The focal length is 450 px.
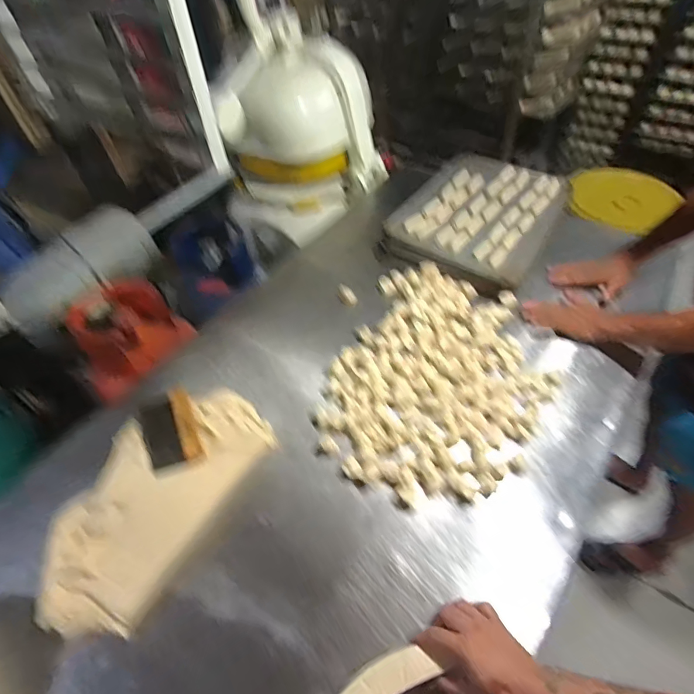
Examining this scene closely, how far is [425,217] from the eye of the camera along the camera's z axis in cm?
118.2

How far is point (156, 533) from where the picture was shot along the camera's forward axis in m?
0.735

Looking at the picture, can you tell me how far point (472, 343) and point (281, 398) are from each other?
0.422 meters

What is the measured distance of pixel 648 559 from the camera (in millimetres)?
1389

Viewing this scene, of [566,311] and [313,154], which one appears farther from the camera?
[313,154]

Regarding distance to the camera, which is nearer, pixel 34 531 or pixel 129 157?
pixel 34 531

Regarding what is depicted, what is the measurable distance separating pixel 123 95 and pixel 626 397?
156.0 cm

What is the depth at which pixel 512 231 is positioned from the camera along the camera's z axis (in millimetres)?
1136

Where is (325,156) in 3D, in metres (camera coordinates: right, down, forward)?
(-0.067, -0.595, 1.414)

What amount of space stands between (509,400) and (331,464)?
359 millimetres

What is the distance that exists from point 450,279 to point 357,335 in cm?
27.7

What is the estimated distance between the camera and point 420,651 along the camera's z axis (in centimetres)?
57.4

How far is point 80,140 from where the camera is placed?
4.604ft

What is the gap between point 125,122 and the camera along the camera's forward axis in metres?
1.406

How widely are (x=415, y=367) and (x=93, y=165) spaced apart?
4.165 ft

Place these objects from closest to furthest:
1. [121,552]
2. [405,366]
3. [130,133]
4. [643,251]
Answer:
[121,552] → [405,366] → [643,251] → [130,133]

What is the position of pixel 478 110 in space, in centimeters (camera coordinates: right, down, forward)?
(47.6, -85.8, 163.9)

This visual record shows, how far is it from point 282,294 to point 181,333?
299mm

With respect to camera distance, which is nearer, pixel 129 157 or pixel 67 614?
pixel 67 614

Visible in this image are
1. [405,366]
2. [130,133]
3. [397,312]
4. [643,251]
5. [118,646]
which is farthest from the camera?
[130,133]

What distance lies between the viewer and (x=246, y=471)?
79.9 centimetres

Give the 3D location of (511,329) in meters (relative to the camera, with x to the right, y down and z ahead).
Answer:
(0.366, -0.038, 1.005)

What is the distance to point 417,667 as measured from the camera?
1.846 feet
